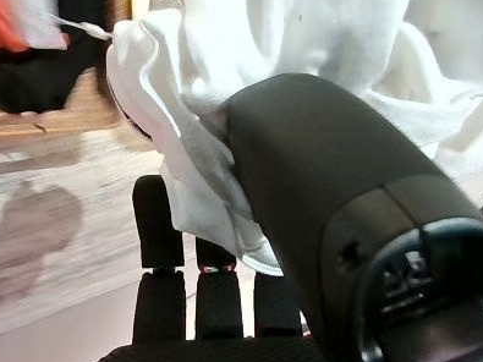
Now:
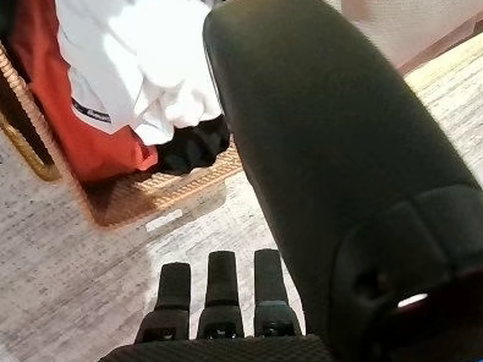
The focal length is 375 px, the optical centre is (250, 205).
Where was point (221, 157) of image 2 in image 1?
[66, 109]
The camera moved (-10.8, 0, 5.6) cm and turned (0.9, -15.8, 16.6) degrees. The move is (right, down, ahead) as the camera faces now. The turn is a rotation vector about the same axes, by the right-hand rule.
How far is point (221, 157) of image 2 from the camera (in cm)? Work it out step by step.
Match in image 1: (66, 109)
Lens distortion: small
With the camera's turn undone = (66, 109) rotated by (-0.9, 15.8, -16.6) degrees = (164, 161)
Parallax in x = 164 - 221 = -57 px
Pixels from centre = 164 - 250 = -86 px
Depth = (focal length · move right - pixels from centre · move ahead) / parallax = (375 · (-10.8) - (-86) · 5.6) / (-57) = (-4050 - (-481.6)) / (-57) = -3568.4 / (-57) = 62.6 cm
